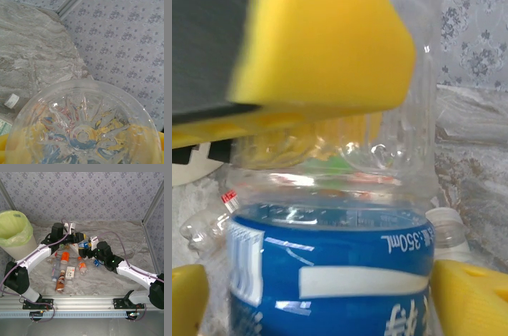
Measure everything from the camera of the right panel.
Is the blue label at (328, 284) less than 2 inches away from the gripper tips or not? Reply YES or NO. YES
